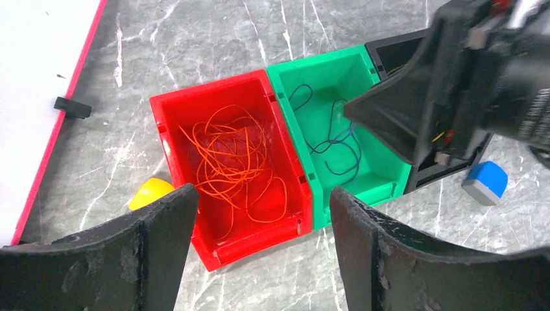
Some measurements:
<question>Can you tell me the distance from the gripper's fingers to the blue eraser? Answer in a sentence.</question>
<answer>That's about 36.5 cm.</answer>
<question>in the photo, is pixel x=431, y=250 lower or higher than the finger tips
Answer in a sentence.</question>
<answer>In the photo, pixel x=431, y=250 appears lower than the finger tips.</answer>
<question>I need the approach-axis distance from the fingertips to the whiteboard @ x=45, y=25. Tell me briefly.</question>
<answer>Approx. 19.7 cm.</answer>
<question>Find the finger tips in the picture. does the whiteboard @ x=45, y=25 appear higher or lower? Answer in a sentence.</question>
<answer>The whiteboard @ x=45, y=25 is higher in the picture.</answer>
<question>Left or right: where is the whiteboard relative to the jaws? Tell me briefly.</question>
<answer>Should be left.</answer>
